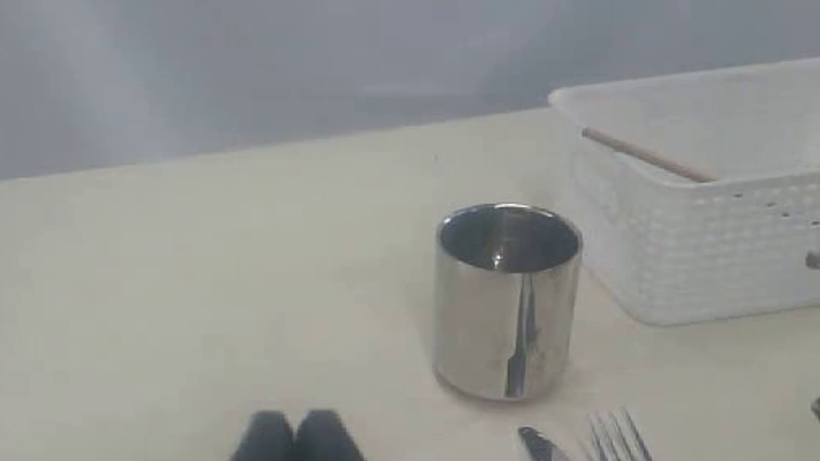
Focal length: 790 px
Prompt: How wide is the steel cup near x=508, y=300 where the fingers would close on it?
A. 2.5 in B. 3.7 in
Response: A

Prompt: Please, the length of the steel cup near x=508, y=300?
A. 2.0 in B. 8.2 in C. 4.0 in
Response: C

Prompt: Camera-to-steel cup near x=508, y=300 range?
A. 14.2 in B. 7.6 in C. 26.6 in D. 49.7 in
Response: A

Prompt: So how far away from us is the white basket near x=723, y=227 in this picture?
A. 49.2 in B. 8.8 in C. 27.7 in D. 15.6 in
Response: D

